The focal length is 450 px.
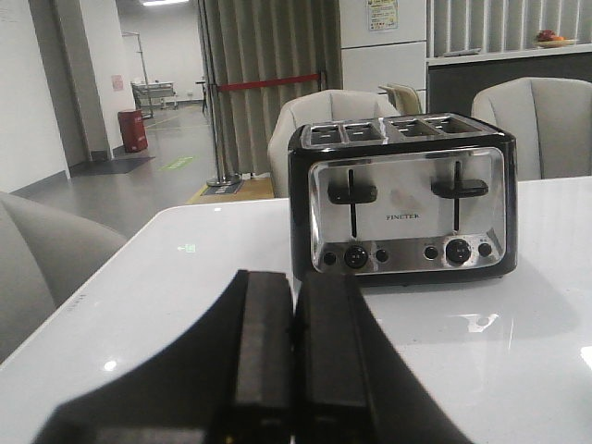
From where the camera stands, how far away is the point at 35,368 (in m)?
0.458

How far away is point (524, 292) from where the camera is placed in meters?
0.515

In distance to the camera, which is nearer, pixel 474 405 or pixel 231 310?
pixel 231 310

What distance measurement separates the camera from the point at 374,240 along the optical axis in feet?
1.729

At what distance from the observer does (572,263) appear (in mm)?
572

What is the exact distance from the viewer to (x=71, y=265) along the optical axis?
2.365 feet

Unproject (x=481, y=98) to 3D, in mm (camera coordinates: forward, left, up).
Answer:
(1353, -547, 305)

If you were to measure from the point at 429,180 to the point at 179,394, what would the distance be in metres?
0.471

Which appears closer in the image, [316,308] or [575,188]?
[316,308]

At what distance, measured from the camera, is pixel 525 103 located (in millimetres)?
1376

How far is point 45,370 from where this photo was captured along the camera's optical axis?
1.492 feet

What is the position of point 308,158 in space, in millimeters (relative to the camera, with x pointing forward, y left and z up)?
(508, -13, 48)

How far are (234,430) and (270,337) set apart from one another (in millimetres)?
22

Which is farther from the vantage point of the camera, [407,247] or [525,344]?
[407,247]

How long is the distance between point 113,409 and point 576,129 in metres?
1.553

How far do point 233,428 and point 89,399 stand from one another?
0.071ft

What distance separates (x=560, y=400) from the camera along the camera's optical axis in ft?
1.169

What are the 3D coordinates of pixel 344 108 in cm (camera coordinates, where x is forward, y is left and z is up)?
(159.4, -16.8, 32.6)

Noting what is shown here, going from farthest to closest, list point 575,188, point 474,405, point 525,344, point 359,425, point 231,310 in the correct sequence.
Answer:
1. point 575,188
2. point 525,344
3. point 474,405
4. point 231,310
5. point 359,425

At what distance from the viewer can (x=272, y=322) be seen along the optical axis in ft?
0.312

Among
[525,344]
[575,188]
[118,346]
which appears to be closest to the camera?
[525,344]

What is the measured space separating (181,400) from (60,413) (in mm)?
16

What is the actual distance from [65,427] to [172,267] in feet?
2.061
